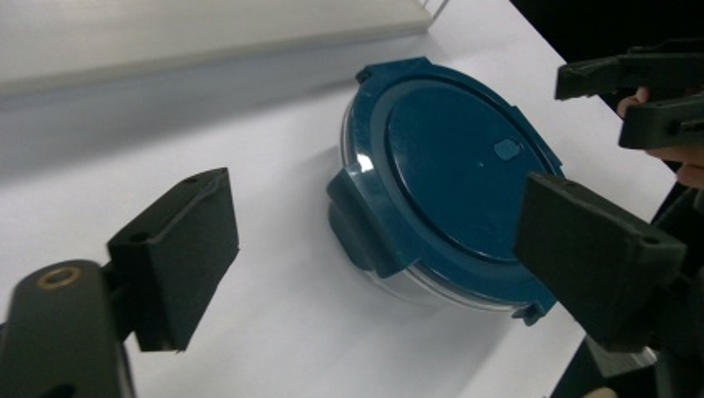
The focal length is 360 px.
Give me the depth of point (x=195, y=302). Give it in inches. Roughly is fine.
about 3in
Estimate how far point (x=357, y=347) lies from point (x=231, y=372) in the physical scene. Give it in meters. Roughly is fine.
about 0.06m
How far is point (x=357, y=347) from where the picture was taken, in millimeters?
about 190mm
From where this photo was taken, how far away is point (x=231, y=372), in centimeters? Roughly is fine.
about 16cm
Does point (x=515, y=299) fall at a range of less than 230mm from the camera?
yes
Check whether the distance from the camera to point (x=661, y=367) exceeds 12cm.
no
